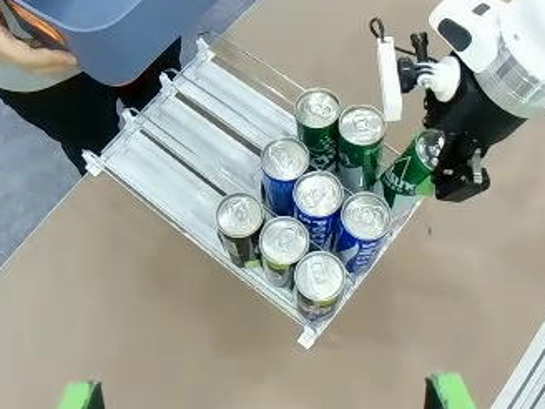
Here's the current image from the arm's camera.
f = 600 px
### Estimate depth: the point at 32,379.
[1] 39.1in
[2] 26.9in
2

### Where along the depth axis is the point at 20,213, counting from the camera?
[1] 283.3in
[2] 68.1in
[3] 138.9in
2

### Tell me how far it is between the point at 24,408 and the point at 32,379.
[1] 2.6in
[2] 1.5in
2

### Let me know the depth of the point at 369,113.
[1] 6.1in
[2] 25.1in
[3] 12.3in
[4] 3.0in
2

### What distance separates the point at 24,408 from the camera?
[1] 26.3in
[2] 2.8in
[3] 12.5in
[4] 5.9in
1

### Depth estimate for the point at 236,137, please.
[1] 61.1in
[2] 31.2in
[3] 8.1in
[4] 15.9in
2

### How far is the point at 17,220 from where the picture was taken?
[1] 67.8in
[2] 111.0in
1

